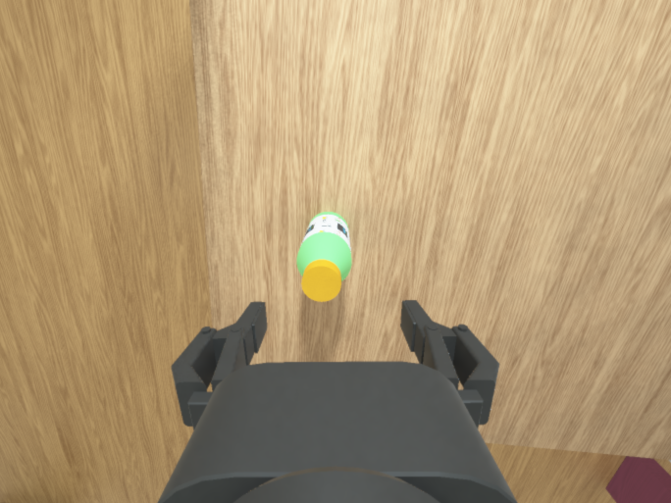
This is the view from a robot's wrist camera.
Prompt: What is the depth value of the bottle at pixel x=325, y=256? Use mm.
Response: approximately 226 millimetres

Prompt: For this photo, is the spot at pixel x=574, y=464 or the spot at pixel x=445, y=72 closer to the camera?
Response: the spot at pixel x=445, y=72

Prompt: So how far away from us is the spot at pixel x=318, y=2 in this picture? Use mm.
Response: approximately 262 millimetres

